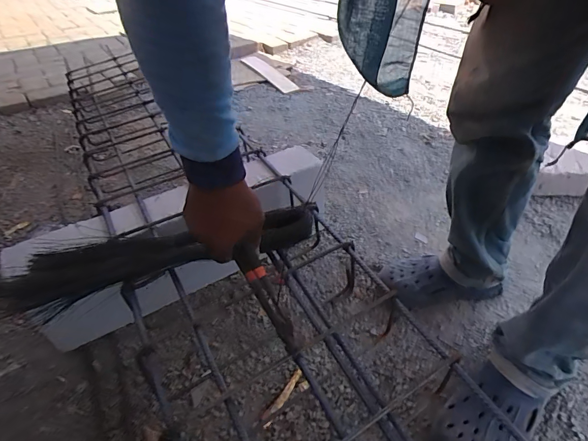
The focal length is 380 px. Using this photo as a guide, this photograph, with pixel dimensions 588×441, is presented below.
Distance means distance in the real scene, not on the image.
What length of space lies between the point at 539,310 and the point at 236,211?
392 mm

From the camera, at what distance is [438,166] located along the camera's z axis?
1.105 metres

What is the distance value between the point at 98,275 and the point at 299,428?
15.44 inches

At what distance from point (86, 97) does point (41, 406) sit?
0.970 meters

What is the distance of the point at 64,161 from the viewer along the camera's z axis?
4.385ft

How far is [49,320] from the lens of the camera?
0.585 meters

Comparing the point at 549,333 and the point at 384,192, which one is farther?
the point at 384,192

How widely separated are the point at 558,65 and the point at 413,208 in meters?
0.581

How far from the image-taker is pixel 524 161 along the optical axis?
503mm

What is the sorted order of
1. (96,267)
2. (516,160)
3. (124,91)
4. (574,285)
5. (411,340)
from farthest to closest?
(124,91) > (411,340) > (96,267) > (516,160) > (574,285)

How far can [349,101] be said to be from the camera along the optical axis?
1522 mm

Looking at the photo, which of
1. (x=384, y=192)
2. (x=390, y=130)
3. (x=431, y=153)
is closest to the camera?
(x=384, y=192)

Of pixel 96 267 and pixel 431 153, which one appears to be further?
pixel 431 153

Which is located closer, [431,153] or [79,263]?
[79,263]

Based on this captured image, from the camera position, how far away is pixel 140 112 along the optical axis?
162.5 cm

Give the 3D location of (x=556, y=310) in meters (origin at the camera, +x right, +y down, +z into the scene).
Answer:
(0.319, 0.109, 0.429)

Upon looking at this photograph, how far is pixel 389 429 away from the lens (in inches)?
16.18

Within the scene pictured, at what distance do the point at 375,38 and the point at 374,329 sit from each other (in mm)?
592

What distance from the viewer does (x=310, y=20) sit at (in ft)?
7.261

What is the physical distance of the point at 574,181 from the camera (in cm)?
89.7

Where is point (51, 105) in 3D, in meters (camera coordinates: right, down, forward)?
(-0.957, -0.458, 1.598)

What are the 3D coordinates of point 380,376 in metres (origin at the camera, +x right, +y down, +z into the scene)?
(0.152, 0.271, 0.645)

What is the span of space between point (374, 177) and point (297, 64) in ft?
3.524
